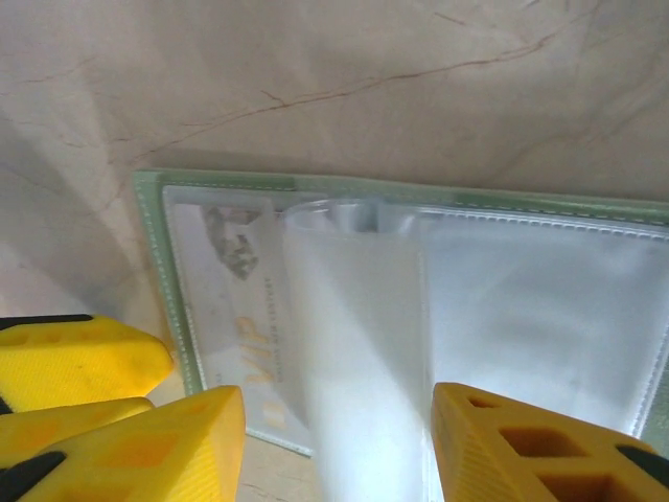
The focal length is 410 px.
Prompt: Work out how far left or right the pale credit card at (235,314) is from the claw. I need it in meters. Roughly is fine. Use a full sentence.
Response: With respect to the gripper tips, the lateral displacement of the pale credit card at (235,314) is 0.03 meters left.

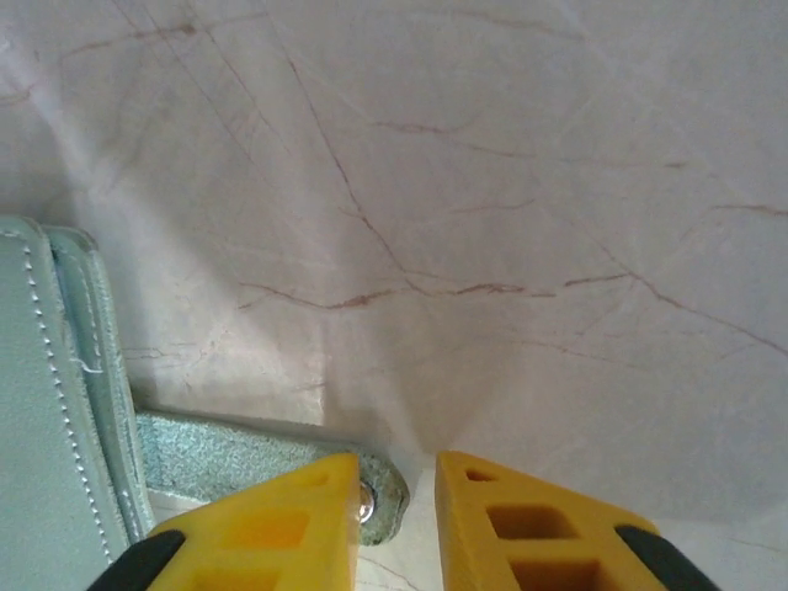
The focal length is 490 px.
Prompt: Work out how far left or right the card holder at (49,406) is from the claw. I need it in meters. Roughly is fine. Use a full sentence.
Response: With respect to the gripper tips, the lateral displacement of the card holder at (49,406) is 0.07 meters left.

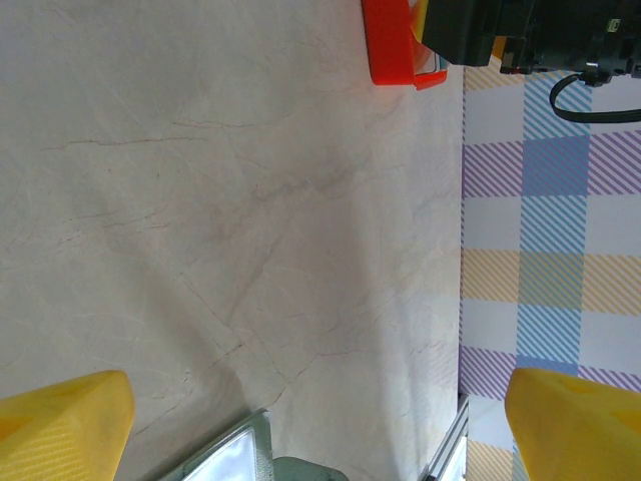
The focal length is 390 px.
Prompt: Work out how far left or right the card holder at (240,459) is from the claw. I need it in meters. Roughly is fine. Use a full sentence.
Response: With respect to the gripper tips, the lateral displacement of the card holder at (240,459) is 0.04 meters left.

